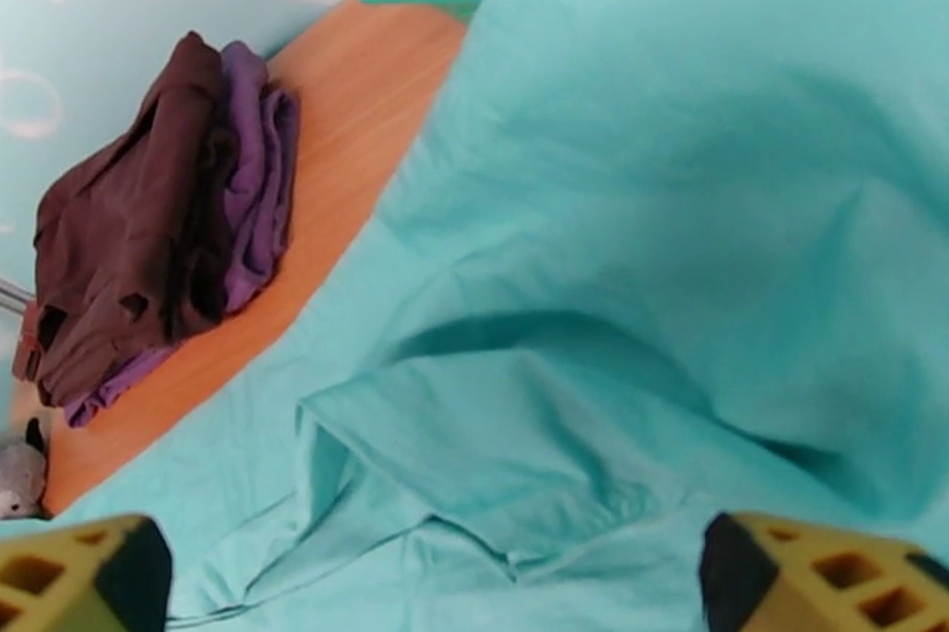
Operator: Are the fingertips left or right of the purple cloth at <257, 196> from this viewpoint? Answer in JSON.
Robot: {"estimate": "right"}
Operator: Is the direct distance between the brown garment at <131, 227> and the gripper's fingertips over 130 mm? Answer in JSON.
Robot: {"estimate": true}
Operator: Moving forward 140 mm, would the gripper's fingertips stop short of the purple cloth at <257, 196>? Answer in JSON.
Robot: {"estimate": true}
